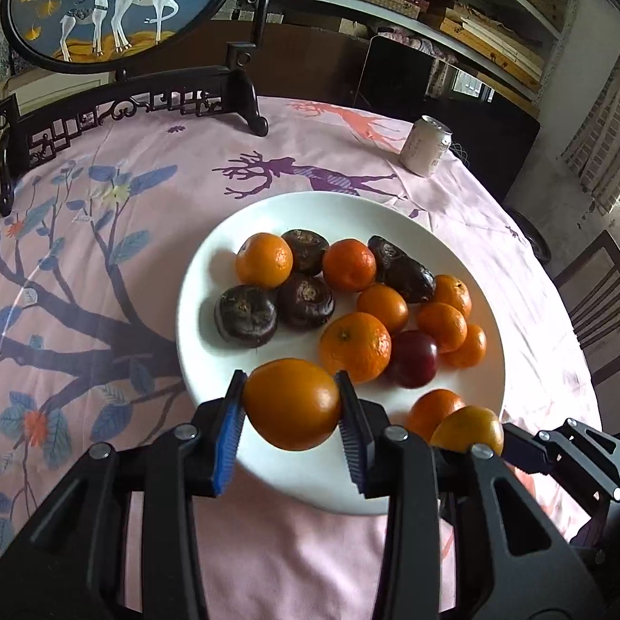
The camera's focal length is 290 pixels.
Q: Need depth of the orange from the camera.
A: The distance from the camera to the orange is 9.3 centimetres.
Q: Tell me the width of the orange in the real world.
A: To grasp the orange, the gripper must open about 3.3 centimetres.
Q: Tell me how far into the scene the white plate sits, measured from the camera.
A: The range from the camera to the white plate is 25.5 centimetres.
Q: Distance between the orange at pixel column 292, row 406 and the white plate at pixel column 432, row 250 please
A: The estimated distance from the white plate to the orange is 22.7 centimetres.
